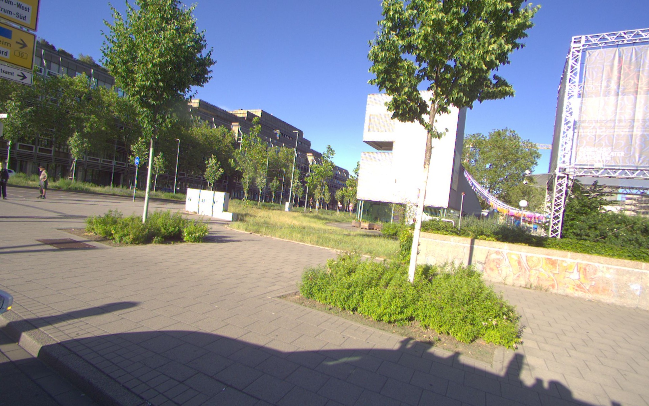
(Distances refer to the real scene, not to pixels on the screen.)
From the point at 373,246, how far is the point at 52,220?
10181 mm

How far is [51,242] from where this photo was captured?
6.92 meters

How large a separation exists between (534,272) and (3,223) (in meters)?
13.2

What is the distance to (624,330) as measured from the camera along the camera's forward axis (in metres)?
5.16

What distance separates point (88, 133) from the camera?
2137 inches

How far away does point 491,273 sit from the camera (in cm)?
808

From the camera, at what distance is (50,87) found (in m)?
46.6

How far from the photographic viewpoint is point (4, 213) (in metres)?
10.6

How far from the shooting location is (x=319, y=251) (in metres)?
9.59

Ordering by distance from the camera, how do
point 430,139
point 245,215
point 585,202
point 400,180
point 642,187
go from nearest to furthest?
point 430,139, point 585,202, point 642,187, point 245,215, point 400,180

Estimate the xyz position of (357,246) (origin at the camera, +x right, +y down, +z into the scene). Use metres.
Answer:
(1.04, 1.10, 11.00)

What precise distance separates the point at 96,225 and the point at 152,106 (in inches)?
128

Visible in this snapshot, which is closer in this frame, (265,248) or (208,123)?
(265,248)

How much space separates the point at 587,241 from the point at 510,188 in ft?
209

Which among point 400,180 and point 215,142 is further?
point 215,142

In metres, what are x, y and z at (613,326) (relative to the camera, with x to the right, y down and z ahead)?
(4.59, 1.75, 5.33)

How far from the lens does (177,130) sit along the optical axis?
9080 millimetres

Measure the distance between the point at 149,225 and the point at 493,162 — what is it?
68448 millimetres

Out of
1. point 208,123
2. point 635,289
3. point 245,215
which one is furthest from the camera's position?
point 208,123

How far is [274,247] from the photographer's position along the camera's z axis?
9245 millimetres

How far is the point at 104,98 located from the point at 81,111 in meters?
7.68

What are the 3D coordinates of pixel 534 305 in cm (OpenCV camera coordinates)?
(383, 165, 612)

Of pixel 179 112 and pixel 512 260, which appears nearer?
pixel 512 260
